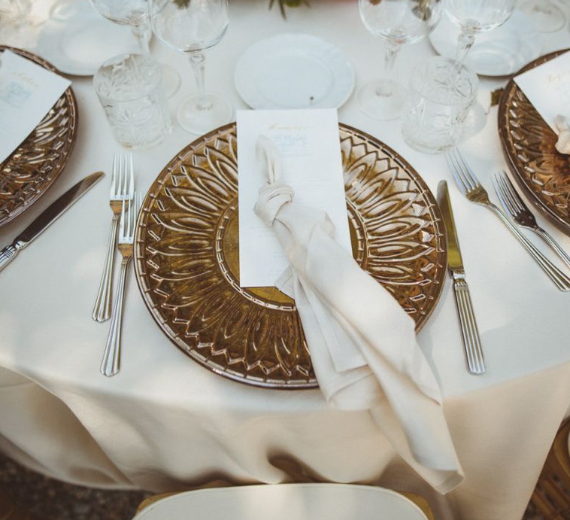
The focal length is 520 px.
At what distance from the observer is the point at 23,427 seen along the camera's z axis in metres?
0.77

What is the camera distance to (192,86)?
85 centimetres

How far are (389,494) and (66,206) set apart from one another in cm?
59

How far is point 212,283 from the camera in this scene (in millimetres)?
626

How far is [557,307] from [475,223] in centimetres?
15

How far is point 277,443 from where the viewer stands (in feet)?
2.12

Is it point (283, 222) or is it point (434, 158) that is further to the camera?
point (434, 158)

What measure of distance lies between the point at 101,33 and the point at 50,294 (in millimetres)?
501

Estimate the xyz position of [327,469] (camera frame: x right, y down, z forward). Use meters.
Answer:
(0.06, 0.28, 0.69)

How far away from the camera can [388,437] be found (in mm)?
570

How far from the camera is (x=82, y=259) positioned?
67cm

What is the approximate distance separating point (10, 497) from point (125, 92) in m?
0.79

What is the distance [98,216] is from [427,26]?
1.78ft

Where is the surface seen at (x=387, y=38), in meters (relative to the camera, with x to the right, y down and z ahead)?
(0.15, -0.32, 0.74)

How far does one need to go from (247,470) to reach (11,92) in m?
0.66

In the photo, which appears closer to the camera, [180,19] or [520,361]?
[520,361]

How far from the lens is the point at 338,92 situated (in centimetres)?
82

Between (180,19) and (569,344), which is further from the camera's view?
(180,19)

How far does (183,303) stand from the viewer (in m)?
0.60

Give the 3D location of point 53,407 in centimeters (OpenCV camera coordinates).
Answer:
(-34, 22, 76)

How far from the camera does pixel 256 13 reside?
92 centimetres
